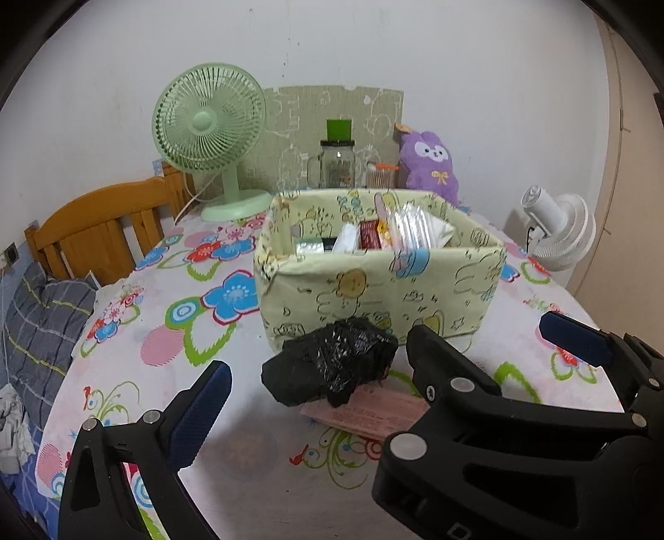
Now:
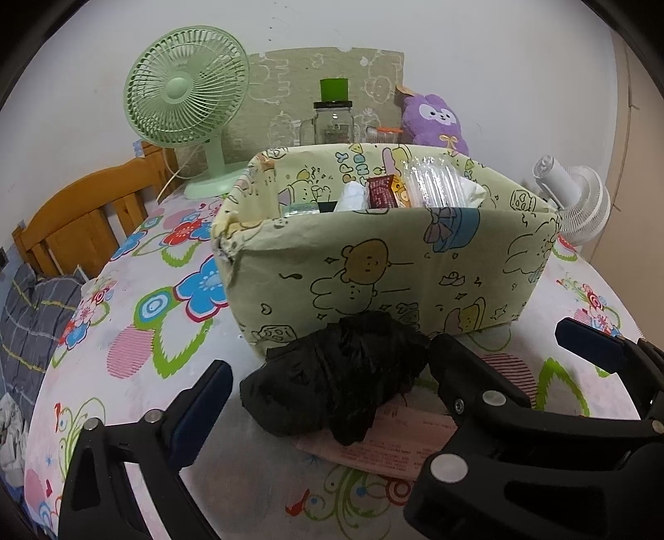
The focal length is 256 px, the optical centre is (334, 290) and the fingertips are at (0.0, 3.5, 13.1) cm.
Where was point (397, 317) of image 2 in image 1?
[375, 322]
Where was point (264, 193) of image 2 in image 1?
[282, 229]
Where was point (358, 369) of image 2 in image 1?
[345, 357]
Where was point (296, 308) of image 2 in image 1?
[306, 312]
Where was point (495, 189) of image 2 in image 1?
[461, 228]
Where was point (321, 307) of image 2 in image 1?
[322, 312]
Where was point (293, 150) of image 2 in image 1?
[304, 193]
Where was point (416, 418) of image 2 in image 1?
[388, 395]
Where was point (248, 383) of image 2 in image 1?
[268, 365]
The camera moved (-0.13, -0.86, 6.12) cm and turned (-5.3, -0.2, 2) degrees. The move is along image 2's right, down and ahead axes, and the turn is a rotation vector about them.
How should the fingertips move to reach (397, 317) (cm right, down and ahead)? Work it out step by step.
Match in image 1: (375, 322)
Lens distortion: small
Corrected for the turn = (375, 322) rotated by (5.3, 0.2, -2) degrees = (376, 297)
Parallax in x = 376 − 397 = -21 px
Pixels from centre = 376 − 334 = 42 px
Depth = (focal length × move right − pixels from centre × move ahead) / parallax = (256 × (-0.13) − 42 × 6.12) / (-21) = (-33.28 − 257.04) / (-21) = -290.32 / (-21) = 13.8 cm
Right of the camera = (x − centre x) × depth / focal length = (397 − 334) × 13.8 / 256 = 3.4 cm
Down from the camera = (y − centre y) × depth / focal length = (317 − 290) × 13.8 / 256 = 1.5 cm
Offset = (right, down, depth) − fingertips = (3.4, 1.5, 13.8) − (0.0, 3.5, 13.1) = (3.4, -2.0, 0.7) cm
If I closed now, would that point be between the fingertips? maybe
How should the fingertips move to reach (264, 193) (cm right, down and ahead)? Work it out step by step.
Match in image 1: (282, 229)
Lens distortion: too large to triangulate
Depth ≈ 18.3 cm
Right of the camera ≈ -5.4 cm
Down from the camera ≈ -7.5 cm
Offset = (right, down, depth) − fingertips = (-5.4, -7.5, 18.3) − (0.0, 3.5, 13.1) = (-5.4, -11.0, 5.2) cm
If I closed now, would that point be between the fingertips? no
